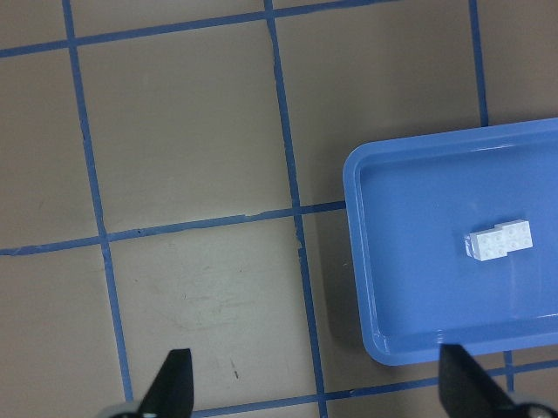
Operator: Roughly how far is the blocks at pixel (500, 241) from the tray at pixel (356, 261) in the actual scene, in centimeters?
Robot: about 17.2 cm
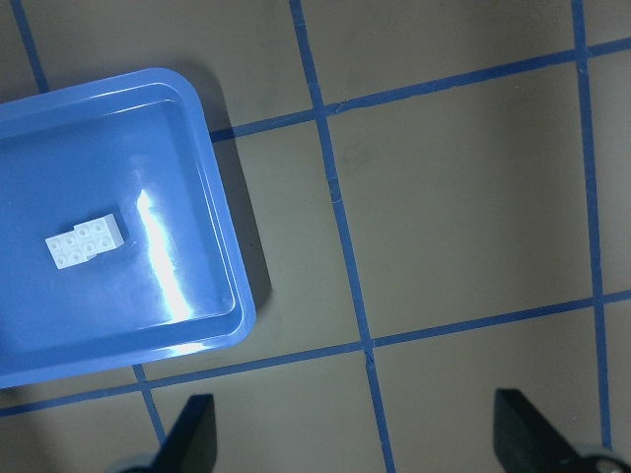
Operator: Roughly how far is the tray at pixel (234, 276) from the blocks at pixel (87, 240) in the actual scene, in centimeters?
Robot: about 14.5 cm
